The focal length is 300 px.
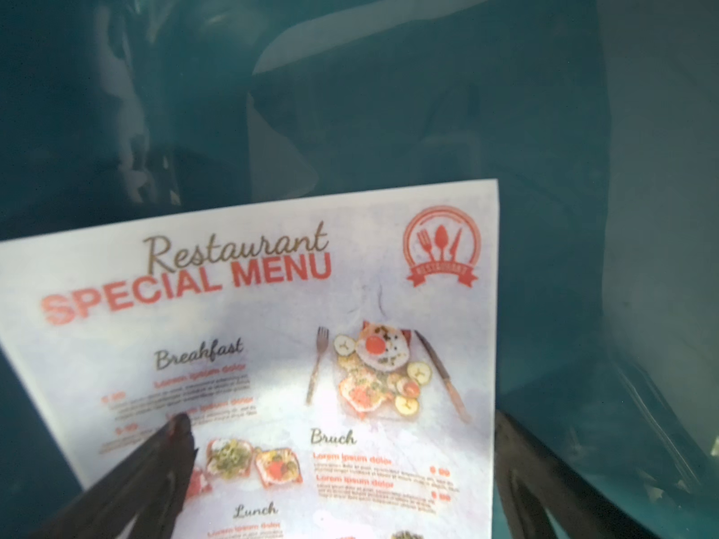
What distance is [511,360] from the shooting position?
0.093 meters

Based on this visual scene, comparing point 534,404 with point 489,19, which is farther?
point 534,404

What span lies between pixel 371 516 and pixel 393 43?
14.2 centimetres

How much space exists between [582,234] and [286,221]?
0.260 feet

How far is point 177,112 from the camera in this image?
8.8 centimetres

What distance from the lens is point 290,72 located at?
8.2 cm

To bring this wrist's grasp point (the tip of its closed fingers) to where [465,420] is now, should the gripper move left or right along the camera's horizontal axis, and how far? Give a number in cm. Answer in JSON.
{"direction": "right", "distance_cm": 3.8}

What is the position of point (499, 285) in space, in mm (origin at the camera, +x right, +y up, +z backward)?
(39, -4, -87)

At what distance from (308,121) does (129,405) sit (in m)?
0.097

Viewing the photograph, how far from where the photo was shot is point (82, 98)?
0.267 feet

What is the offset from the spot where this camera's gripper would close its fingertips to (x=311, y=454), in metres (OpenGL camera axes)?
(-0.011, -0.011, -0.008)

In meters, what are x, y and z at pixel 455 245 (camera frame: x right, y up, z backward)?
(0.026, 0.006, -0.086)

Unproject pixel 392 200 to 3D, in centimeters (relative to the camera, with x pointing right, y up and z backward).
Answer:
(0.9, 1.9, -8.7)

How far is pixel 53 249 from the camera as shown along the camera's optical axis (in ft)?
0.231

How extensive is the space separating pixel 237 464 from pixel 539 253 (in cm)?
11.1

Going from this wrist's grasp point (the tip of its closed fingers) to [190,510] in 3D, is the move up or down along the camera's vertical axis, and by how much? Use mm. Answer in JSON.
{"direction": "down", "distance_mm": 27}

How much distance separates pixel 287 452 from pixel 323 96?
106 millimetres

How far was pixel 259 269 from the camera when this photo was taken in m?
0.090

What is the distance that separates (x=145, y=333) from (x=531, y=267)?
0.111 meters

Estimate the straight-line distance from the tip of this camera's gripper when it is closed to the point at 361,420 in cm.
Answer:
0.8

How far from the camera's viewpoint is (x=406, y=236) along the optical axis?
86 millimetres

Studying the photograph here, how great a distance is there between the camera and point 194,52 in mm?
83

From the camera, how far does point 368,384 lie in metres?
0.097

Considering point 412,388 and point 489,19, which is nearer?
point 489,19

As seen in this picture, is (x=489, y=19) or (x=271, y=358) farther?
(x=271, y=358)
